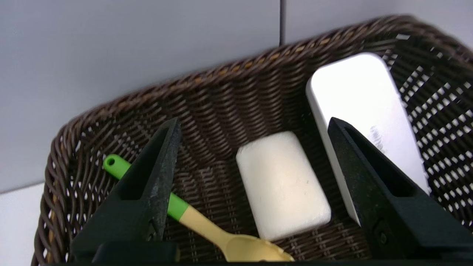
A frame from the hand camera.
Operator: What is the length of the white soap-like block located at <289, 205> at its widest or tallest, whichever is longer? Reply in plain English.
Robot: Best guess, 3.5 inches.
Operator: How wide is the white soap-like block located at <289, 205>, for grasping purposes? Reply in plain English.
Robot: About 2.5 inches across.
